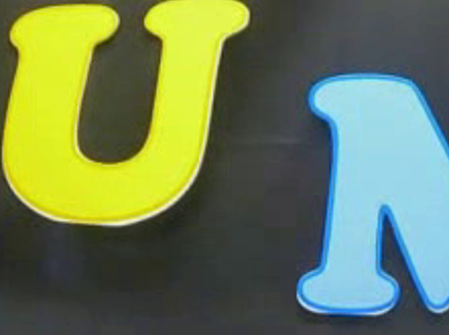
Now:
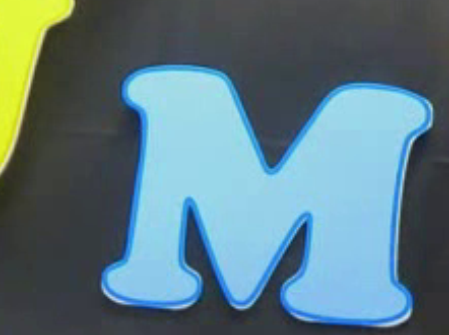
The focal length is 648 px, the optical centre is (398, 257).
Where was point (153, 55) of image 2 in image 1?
[334, 64]
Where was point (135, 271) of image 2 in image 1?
[331, 279]
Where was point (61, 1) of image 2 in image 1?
[236, 11]
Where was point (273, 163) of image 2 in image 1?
out of view
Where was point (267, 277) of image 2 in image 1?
out of view
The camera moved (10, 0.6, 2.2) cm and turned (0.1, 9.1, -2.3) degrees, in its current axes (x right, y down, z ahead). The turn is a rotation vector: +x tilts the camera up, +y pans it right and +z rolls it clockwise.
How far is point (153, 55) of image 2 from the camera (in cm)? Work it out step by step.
In image 1: (334, 64)
Lens distortion: too large to triangulate
Estimated depth ≈ 63.2 cm
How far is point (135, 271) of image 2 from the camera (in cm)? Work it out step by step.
In image 1: (331, 279)
Lens distortion: too large to triangulate
Estimated depth ≈ 64.0 cm
